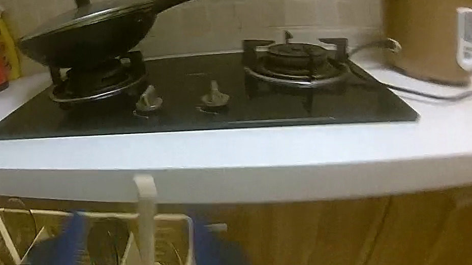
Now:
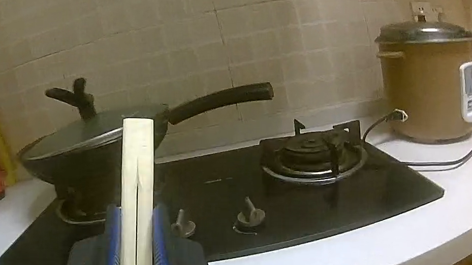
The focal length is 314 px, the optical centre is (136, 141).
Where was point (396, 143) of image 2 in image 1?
[385, 71]
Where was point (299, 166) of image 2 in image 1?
[278, 69]
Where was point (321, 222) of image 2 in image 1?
[282, 113]
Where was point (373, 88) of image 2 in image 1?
[376, 19]
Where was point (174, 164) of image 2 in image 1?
[164, 61]
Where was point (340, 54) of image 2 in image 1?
out of view
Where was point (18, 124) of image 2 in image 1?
[26, 22]
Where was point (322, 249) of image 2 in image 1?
[276, 134]
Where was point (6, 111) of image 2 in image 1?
[16, 10]
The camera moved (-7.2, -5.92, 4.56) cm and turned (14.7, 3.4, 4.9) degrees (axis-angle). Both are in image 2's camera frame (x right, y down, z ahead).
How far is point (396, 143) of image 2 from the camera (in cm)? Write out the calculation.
In image 1: (385, 71)
Lens distortion: too large to triangulate
Depth by eye ≈ 49.3 cm
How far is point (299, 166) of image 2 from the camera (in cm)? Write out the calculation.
In image 1: (278, 69)
Lens distortion: too large to triangulate
Depth by eye ≈ 51.1 cm
